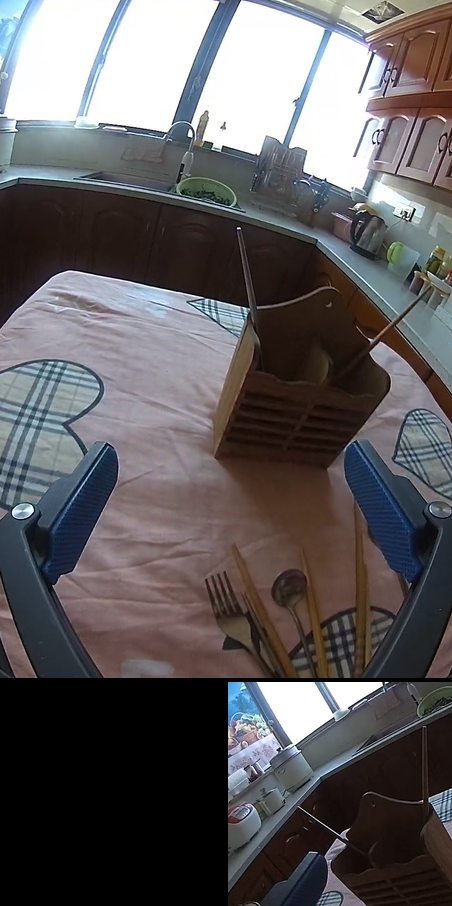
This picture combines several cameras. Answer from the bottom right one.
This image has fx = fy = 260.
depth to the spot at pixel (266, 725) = 7.9 feet
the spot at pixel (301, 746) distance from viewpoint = 7.5 feet
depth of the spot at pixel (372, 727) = 6.2 feet
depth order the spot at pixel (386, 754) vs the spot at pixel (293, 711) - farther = The spot at pixel (293, 711)
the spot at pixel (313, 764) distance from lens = 7.6 feet
